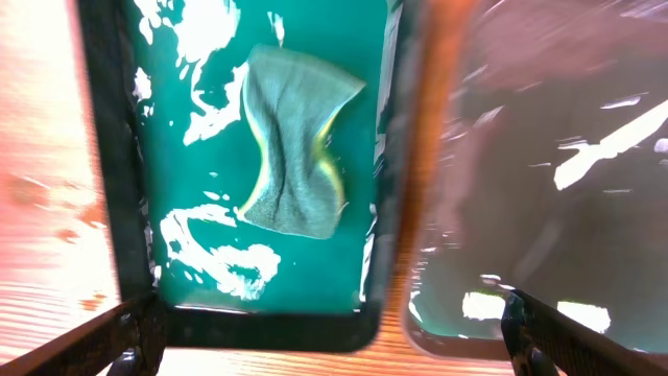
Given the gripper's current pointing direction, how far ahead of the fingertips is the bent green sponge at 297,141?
About 5.3 in, forward only.
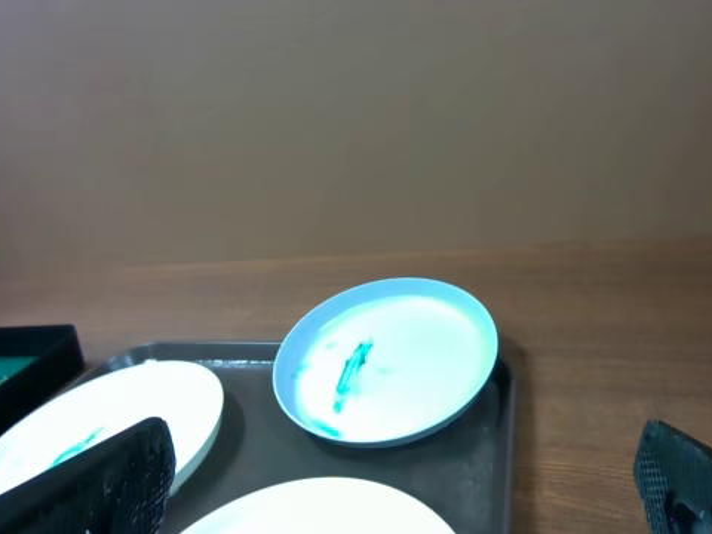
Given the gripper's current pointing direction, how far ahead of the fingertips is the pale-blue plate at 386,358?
About 10.5 in, forward only.
